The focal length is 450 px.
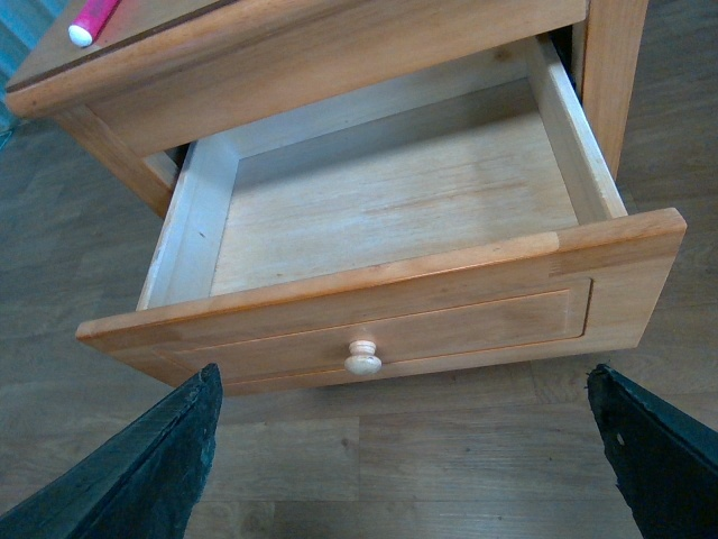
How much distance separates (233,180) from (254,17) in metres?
0.256

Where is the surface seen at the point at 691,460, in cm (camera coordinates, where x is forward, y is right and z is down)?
(7.0, 5.2, 2.9)

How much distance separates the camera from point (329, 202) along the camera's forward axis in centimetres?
45.2

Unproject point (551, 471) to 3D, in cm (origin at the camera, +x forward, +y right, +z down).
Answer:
(52.2, 22.6, 23.1)

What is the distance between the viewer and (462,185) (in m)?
0.404

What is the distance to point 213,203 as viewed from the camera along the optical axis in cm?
46.9

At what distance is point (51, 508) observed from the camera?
6.2 centimetres

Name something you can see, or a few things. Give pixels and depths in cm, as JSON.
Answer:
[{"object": "wide honey-coloured wooden drawer", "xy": [450, 325], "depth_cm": 28.3}, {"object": "open drawer", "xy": [381, 325], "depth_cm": 28.3}, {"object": "pink marker", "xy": [95, 19], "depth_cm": 32.8}]

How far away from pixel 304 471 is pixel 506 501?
0.896 feet

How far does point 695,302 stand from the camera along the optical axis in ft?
1.842

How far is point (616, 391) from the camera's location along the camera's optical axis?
0.088 meters

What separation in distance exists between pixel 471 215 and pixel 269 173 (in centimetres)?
24.5

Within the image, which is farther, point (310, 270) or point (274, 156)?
point (274, 156)

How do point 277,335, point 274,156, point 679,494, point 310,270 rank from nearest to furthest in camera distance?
point 679,494
point 277,335
point 310,270
point 274,156

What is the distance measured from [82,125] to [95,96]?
44 millimetres

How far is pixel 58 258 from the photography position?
1149 mm

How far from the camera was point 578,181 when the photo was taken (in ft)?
1.050

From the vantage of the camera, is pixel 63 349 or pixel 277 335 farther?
pixel 63 349
